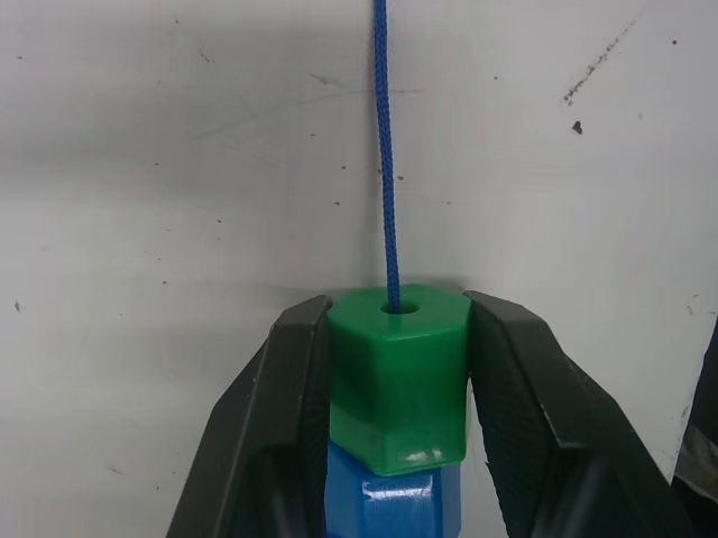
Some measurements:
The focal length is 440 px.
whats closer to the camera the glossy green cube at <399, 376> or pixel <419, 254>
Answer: The glossy green cube at <399, 376>
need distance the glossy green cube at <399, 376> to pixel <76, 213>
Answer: 82 millimeters
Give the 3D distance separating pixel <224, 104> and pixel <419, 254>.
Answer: 55 millimeters
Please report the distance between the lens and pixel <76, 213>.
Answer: 101 millimeters
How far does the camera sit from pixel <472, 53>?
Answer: 93 millimeters
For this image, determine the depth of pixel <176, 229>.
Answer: 102 millimeters
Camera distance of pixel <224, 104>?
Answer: 96 millimeters
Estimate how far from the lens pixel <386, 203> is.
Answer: 100 millimeters
